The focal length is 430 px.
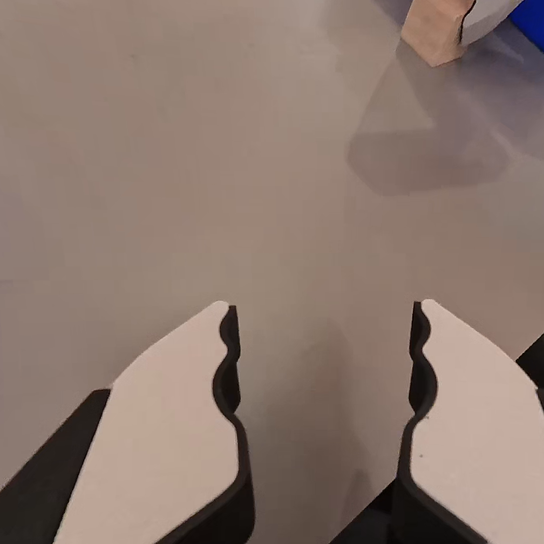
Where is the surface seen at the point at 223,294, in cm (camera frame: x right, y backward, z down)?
(-2.2, -22.0, 1.3)

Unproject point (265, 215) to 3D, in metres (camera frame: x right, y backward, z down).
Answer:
(-0.001, -0.249, -0.029)

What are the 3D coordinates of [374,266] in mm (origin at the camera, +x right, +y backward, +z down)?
(59, -241, -2)

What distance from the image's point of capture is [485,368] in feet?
0.29

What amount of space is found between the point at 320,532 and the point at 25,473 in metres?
0.13

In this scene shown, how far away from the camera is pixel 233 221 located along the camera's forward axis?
0.800 feet

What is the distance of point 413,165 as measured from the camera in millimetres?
288

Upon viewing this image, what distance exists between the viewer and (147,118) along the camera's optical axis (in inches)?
10.73

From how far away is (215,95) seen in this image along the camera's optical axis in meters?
0.29

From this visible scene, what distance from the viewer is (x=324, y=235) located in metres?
0.25

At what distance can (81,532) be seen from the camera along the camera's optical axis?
6.3 centimetres

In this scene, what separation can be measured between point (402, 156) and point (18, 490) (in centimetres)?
27.7

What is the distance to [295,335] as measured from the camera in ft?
0.70

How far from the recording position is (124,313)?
0.21 metres
